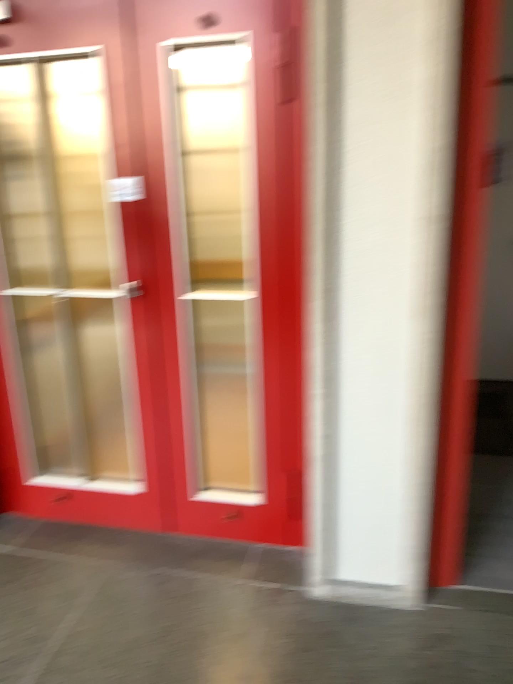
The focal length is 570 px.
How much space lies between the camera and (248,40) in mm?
1875

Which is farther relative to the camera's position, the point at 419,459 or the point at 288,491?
the point at 288,491

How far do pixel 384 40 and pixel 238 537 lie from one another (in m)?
1.92

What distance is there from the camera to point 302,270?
2072mm

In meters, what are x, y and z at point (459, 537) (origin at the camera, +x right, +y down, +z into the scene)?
(0.75, 0.74, 2.14)

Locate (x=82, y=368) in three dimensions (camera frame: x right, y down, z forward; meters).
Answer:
(-0.80, 0.13, 2.64)

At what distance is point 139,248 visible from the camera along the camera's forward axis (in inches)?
85.9

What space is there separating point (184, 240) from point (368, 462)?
3.44 ft

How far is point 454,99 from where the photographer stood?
1.59m

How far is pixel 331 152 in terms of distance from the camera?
5.52ft

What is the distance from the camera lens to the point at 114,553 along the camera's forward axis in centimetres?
240

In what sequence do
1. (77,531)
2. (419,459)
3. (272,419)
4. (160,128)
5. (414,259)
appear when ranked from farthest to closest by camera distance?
1. (77,531)
2. (272,419)
3. (160,128)
4. (419,459)
5. (414,259)

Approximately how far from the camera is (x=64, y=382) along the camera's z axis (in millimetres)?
2803

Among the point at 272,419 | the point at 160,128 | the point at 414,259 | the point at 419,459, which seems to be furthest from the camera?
the point at 272,419

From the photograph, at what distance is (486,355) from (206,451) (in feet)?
7.14

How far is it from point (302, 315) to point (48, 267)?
1.42 metres

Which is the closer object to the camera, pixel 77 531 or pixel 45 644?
pixel 45 644

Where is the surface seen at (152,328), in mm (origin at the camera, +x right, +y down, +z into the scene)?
(-414, -45, 2260)

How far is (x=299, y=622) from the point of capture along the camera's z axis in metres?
2.00

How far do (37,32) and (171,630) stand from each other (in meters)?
2.15

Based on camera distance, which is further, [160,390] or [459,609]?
[160,390]

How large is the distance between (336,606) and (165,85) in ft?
6.35

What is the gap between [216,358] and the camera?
4.28 metres
